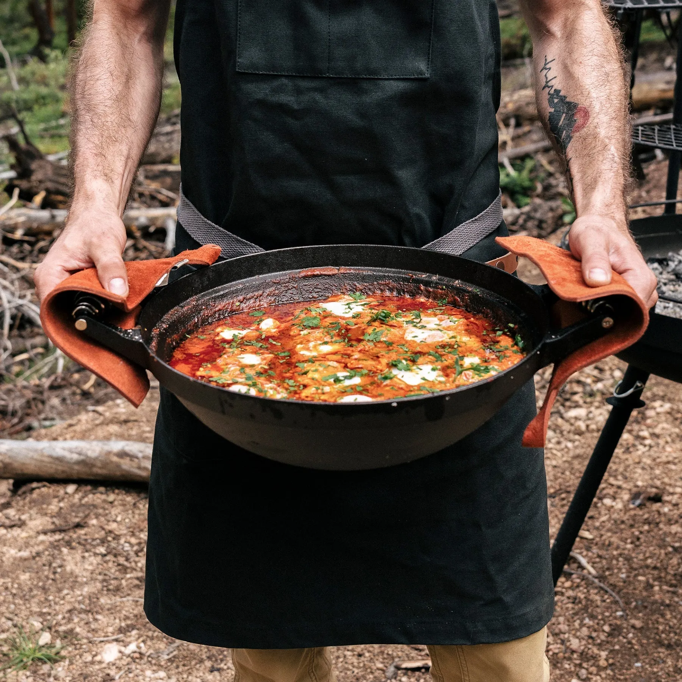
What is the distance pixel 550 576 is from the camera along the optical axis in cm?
232

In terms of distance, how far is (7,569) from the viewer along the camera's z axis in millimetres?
3682

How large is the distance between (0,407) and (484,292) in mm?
4247

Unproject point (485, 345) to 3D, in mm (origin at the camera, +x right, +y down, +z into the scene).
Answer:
(347, 10, 1794)

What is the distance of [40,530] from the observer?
12.9 ft

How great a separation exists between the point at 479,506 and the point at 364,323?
66 cm

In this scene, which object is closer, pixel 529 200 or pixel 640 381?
pixel 640 381

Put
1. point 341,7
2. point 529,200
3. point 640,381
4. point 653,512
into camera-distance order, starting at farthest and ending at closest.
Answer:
1. point 529,200
2. point 653,512
3. point 640,381
4. point 341,7

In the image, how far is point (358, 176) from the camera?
209cm

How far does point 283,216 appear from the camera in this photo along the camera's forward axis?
2.12m

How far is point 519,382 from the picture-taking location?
1407 mm

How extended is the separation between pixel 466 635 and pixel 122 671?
175cm

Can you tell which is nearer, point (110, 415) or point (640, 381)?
point (640, 381)

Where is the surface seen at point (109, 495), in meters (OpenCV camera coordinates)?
(-1.30, 0.87, 4.23)

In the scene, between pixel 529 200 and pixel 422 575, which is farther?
pixel 529 200

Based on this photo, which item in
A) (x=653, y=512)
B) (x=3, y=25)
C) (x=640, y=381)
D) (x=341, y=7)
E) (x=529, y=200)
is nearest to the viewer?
(x=341, y=7)

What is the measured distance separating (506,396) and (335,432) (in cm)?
35

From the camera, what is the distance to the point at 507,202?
749 centimetres

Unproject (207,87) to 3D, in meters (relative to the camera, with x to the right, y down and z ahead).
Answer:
(-0.39, -0.73, 2.17)

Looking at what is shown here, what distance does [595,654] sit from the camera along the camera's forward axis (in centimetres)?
325

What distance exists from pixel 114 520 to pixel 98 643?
33.1 inches

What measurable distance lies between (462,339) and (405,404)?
23.5 inches

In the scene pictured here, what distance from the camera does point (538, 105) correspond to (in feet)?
7.72
